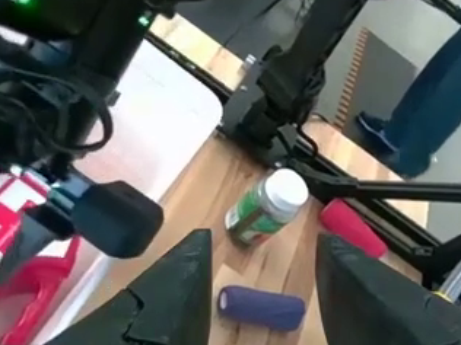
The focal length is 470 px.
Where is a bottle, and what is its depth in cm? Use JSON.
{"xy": [269, 207], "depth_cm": 57.0}
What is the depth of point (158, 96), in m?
0.419
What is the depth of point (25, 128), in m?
0.239
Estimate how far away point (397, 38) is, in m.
3.236
